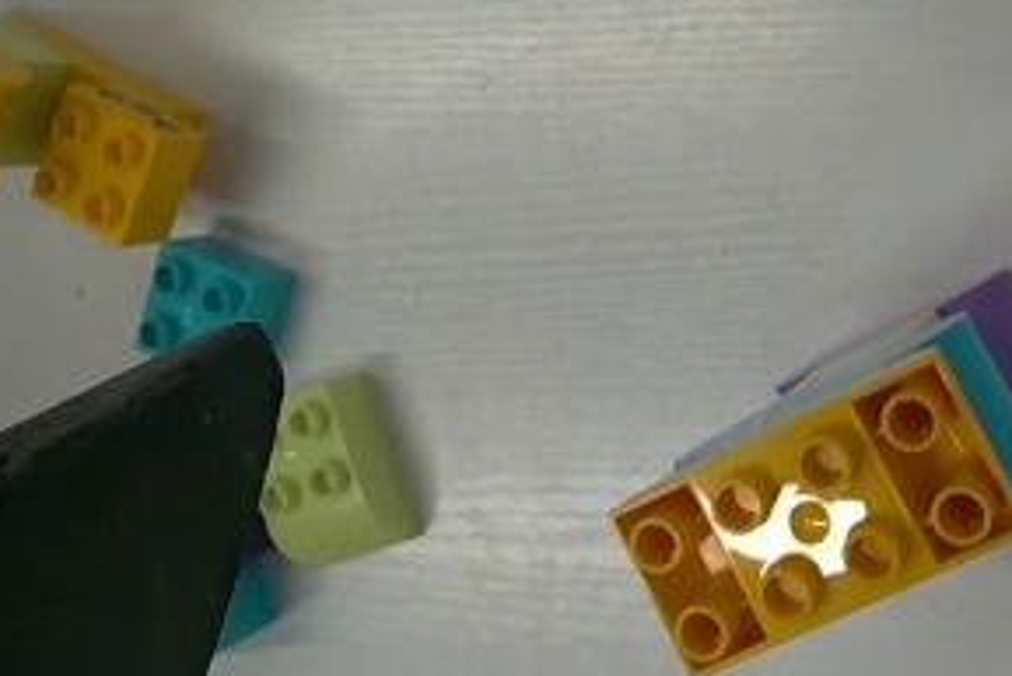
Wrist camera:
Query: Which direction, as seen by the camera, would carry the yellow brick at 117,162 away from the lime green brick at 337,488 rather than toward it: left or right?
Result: left
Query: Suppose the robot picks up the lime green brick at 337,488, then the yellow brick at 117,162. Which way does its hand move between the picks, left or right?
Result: left
